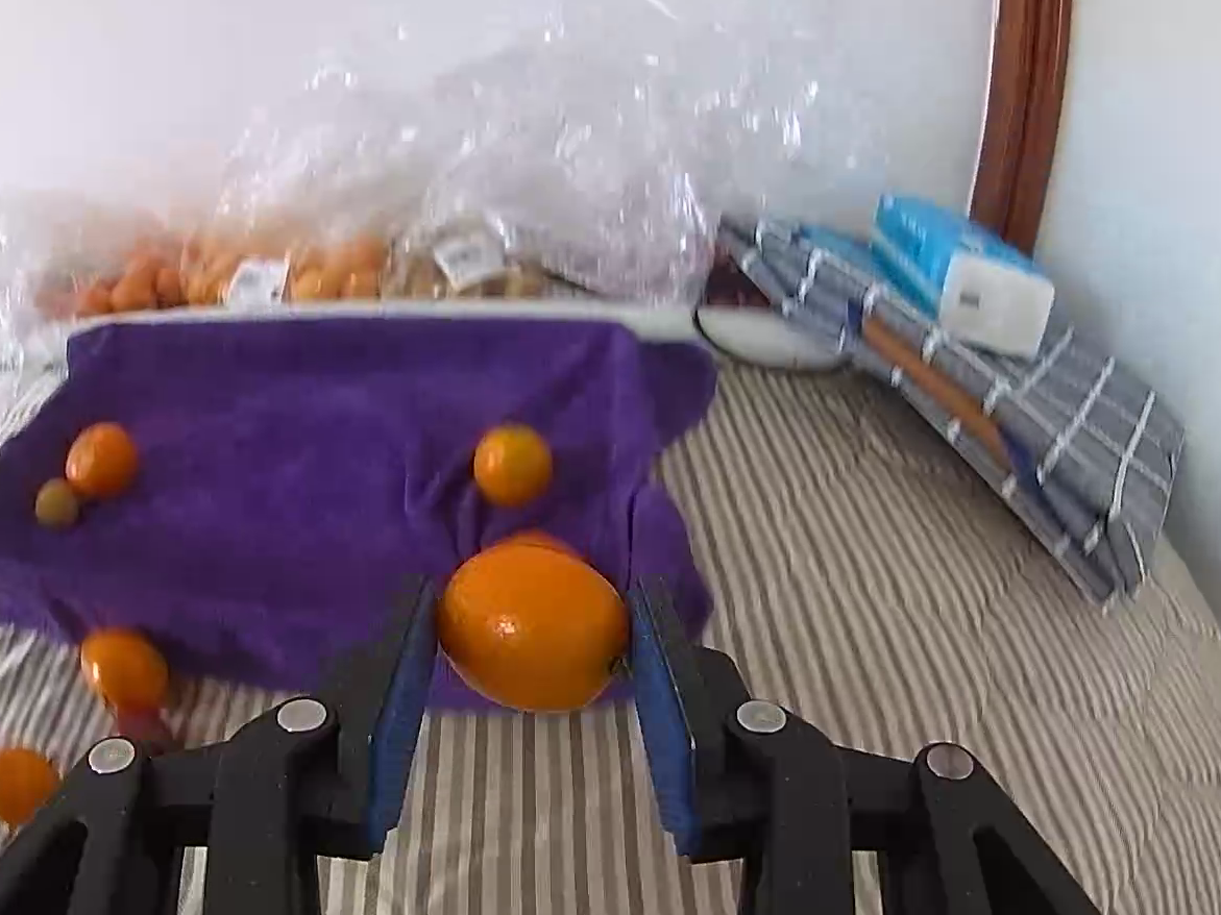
Across the image, toward the folded checked cloth at column 1030, row 412, which way does the smooth orange at column 532, row 627 need to go? Left or right?
right

To place the tissue pack at the smooth orange at column 532, row 627, which direction across the image would it travel, left or right?
left

in the image, relative to the striped cover at column 936, row 662, is the smooth orange at column 532, row 627 left or right?
left

Is the tissue pack supposed to come closer to the camera or go farther from the camera to get to the striped cover at column 936, row 662?
closer

